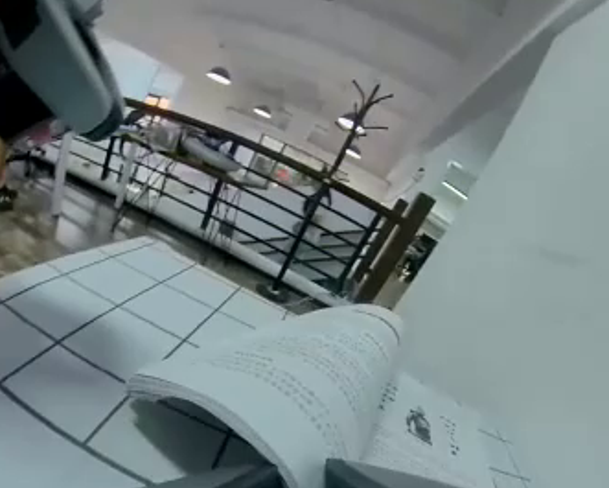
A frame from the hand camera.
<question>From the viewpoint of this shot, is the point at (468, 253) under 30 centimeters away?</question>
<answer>no</answer>
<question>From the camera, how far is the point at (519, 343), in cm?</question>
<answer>The camera is 41.8 centimeters from the point at (519, 343).</answer>
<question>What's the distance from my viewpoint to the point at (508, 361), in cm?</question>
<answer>The camera is 41.4 centimeters from the point at (508, 361).</answer>
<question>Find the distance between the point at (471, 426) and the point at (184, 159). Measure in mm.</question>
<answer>They're about 1881 millimeters apart.</answer>
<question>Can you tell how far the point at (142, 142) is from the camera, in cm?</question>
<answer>Around 166.0 centimeters.</answer>
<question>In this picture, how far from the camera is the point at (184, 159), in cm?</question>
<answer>It's roughly 169.6 centimeters from the lens.</answer>
